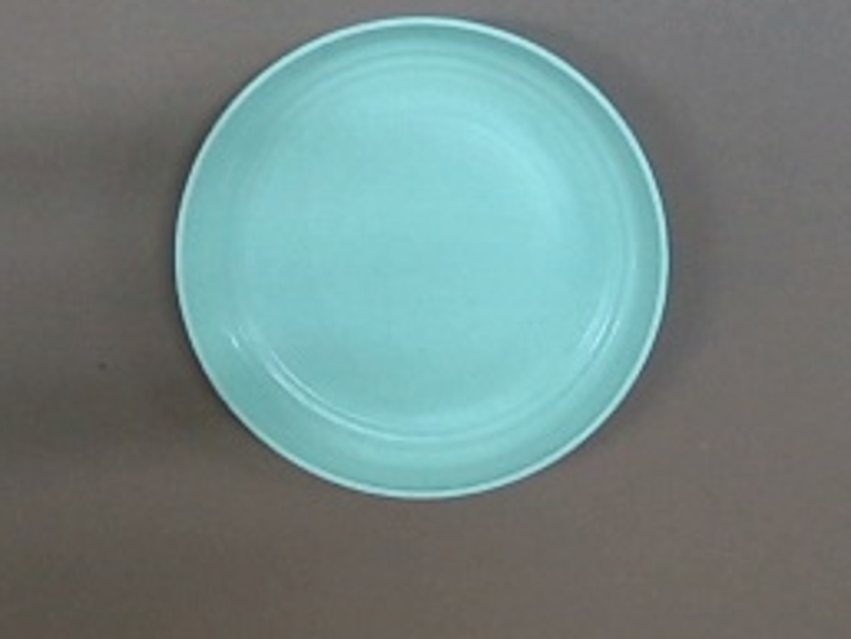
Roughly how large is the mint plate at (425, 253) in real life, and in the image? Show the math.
Real size ≈ 20.4 cm
Edges: (173, 258), (670, 258)
Apparent size = 670 - 173 = 497 px
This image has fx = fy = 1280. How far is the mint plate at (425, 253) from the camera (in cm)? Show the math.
Distance = focal length × real size / apparent size = 1280 × 20.4 / 497 = 52.5 cm
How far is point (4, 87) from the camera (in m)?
0.524
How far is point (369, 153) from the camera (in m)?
0.524
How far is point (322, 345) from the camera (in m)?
0.541
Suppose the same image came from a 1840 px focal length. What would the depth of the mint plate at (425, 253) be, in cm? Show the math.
Distance = focal length × real size / apparent size = 1840 × 20.4 / 497 = 75.5 cm
